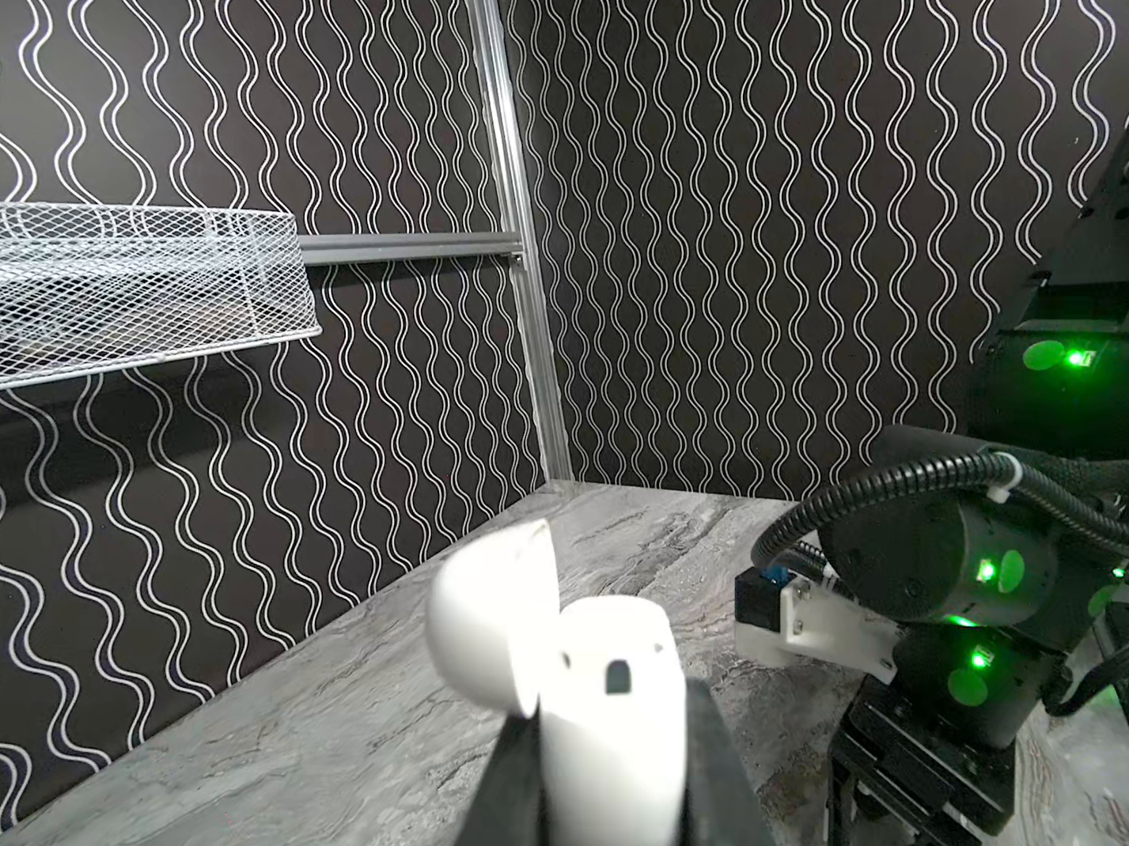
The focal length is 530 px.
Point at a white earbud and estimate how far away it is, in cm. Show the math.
Pixel: (615, 683)
Endpoints: (540, 745), (686, 745)
Apparent span = 686 − 540 = 146 px
Physical span ≈ 1.9 cm
Depth = focal length × physical span / apparent span = 530 × 1.9 / 146 = 6.9 cm
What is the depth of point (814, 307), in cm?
69.6
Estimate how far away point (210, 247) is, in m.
0.453
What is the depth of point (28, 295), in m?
0.348
